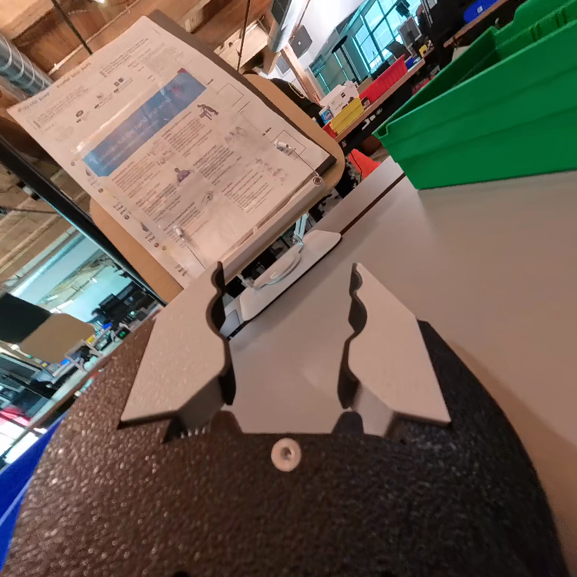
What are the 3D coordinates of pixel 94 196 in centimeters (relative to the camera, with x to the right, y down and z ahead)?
(-28.1, -13.3, 35.1)

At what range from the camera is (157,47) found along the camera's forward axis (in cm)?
40.4

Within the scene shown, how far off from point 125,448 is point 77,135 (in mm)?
506

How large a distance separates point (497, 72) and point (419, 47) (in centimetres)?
543.9

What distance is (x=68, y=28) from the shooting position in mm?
2759

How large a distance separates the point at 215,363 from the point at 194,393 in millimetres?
11

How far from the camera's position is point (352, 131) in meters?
1.77

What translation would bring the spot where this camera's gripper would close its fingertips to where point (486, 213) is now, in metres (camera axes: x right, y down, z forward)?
(0.184, -0.055, 0.073)

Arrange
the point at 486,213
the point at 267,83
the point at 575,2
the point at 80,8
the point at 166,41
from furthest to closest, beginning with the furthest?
1. the point at 80,8
2. the point at 166,41
3. the point at 267,83
4. the point at 575,2
5. the point at 486,213

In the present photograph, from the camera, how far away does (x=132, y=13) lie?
305.4 cm

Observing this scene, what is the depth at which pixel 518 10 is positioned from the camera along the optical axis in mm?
290

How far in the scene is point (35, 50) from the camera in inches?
104.93

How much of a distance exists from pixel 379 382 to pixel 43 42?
4.67 metres

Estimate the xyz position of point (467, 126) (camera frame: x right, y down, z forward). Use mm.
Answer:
(165, -150, 224)

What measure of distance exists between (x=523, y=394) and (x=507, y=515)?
10.3cm

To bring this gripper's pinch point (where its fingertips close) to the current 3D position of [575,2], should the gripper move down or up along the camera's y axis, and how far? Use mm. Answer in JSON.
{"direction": "up", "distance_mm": 285}

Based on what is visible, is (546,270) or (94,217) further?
(94,217)

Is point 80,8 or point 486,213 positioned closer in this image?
point 486,213

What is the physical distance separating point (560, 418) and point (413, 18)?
5.45 metres

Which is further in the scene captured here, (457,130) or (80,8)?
(80,8)

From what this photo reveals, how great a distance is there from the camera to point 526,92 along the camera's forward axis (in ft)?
0.57

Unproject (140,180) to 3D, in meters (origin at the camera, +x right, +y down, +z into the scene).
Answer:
(-0.216, -0.157, 0.353)

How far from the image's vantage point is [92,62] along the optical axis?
41.0 cm

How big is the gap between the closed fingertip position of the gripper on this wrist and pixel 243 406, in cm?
17.5

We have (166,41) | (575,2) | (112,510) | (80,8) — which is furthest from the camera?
(80,8)

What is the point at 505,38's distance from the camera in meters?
0.31

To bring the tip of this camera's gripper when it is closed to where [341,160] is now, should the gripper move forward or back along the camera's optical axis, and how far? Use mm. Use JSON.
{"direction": "forward", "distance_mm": 208}
